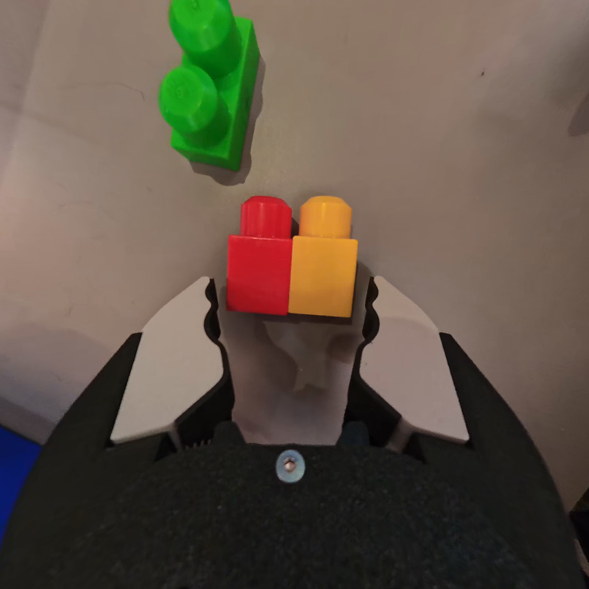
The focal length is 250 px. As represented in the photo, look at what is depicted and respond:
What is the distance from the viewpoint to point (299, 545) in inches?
1.56

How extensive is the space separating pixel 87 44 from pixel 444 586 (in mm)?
252

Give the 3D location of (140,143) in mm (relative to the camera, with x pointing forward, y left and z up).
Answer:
(146, 91, 89)

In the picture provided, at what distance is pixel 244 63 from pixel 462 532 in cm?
17.8

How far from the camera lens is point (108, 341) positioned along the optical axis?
0.165 meters

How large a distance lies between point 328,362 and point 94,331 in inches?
6.16

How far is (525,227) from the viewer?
0.460ft

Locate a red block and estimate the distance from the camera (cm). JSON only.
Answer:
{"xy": [259, 274], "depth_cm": 12.2}

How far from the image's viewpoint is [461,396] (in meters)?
0.066

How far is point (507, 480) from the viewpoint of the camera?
5.0 cm

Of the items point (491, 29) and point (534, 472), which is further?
point (491, 29)

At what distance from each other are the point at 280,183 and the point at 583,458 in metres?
0.257

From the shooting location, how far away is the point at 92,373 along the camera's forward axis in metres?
0.169

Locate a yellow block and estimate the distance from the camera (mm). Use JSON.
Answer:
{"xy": [322, 275], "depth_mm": 121}

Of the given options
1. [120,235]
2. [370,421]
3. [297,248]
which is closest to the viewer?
[370,421]

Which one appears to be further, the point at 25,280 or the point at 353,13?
the point at 25,280

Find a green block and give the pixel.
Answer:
(217, 92)

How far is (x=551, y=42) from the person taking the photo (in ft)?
0.414

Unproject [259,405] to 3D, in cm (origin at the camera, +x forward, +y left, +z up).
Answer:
(16.6, 2.3, -7.5)

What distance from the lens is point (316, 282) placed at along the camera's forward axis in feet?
0.398

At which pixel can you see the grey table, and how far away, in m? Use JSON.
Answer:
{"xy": [446, 159], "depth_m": 0.138}
